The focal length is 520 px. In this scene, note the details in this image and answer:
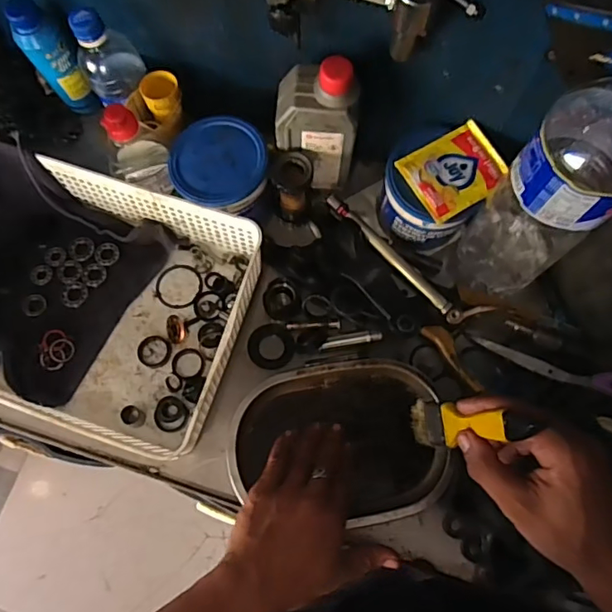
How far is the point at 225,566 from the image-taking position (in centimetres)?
41.1

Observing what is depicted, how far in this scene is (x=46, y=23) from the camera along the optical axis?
1.753 ft

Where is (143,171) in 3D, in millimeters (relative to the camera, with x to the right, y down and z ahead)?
(-171, -142, 545)

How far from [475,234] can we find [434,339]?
0.13 metres

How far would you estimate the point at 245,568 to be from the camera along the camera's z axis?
41.3 centimetres

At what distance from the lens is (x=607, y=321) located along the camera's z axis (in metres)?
0.52

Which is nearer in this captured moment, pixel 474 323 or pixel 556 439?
pixel 556 439

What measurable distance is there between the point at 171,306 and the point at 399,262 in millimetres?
257

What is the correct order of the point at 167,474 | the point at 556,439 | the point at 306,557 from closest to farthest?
the point at 556,439
the point at 306,557
the point at 167,474

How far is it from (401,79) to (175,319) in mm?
337

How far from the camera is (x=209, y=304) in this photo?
0.58 meters

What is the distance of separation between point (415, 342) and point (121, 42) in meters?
0.46

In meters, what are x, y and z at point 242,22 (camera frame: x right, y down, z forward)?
(-0.063, -0.279, 0.512)

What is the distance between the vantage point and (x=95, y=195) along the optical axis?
580 millimetres

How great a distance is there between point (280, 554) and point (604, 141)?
1.401 feet

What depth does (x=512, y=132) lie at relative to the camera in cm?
52.8

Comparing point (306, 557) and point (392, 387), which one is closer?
point (306, 557)

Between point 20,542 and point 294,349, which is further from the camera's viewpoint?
point 20,542

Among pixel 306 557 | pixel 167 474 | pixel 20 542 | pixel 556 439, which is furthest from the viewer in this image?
pixel 20 542

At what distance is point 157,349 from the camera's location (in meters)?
0.56

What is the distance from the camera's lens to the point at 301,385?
550 mm

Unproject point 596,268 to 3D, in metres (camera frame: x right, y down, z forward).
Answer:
(0.279, -0.036, 0.508)

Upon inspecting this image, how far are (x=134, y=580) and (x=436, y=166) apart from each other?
1253 mm
